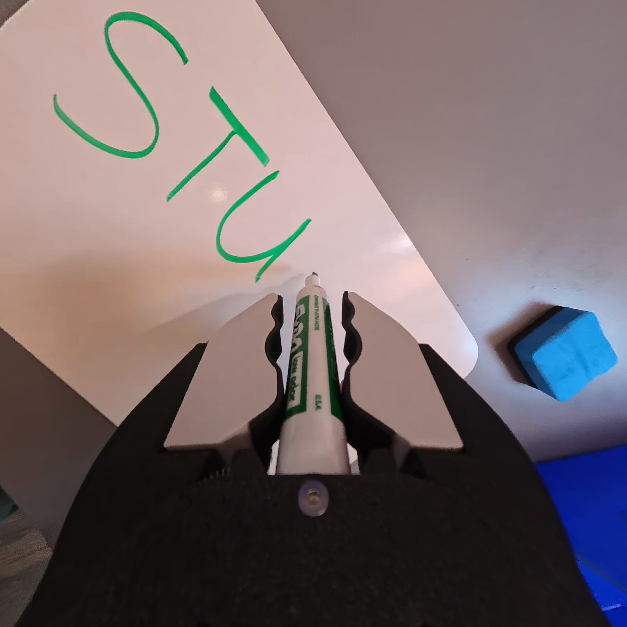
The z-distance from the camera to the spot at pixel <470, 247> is 179 millimeters.
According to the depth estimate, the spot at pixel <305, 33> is 146 millimeters from the camera.
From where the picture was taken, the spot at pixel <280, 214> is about 162 millimeters away.
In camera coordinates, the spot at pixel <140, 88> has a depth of 142 millimeters.
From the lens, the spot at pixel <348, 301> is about 118 millimeters away.
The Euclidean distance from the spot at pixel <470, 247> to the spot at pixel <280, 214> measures 129 millimeters.
